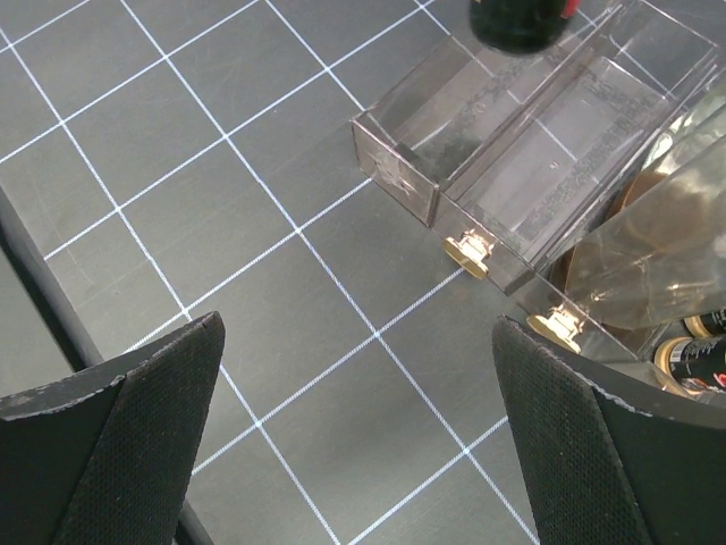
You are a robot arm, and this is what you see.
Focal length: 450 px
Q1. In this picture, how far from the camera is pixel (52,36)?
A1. 413 millimetres

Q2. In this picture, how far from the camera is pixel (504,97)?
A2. 380 millimetres

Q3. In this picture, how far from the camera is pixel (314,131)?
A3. 379 millimetres

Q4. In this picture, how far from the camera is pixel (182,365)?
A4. 116 millimetres

